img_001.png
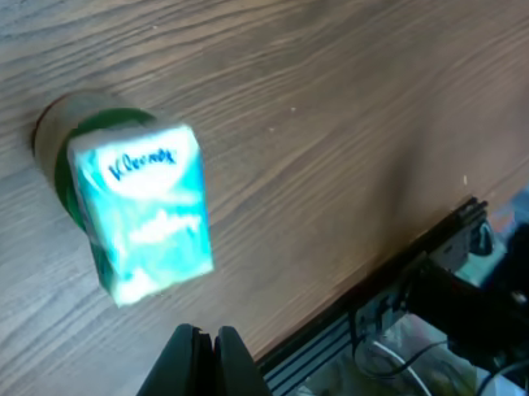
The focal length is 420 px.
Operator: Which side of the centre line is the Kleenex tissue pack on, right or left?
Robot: left
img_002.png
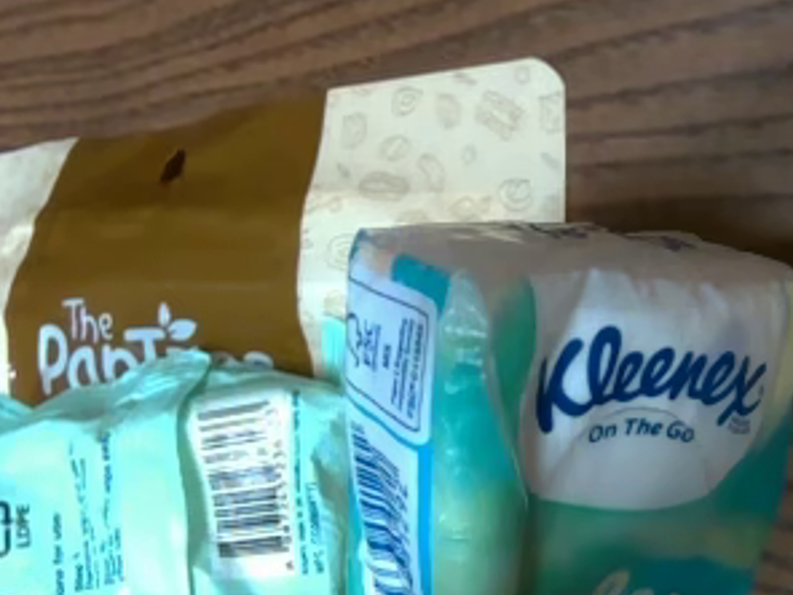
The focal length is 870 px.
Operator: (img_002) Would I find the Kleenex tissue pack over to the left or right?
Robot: right
